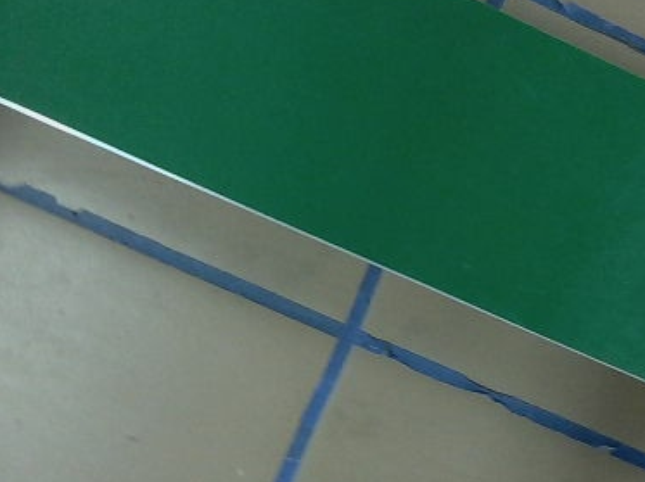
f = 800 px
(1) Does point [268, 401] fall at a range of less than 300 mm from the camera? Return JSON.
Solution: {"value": false}
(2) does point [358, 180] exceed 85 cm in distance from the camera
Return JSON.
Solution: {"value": false}
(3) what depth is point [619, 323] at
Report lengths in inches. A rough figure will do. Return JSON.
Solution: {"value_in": 16}
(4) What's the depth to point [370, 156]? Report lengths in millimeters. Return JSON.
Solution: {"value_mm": 418}
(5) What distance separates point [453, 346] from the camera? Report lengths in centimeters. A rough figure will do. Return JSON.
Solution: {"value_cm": 49}
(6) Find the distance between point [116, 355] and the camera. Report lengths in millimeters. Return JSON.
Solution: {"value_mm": 497}
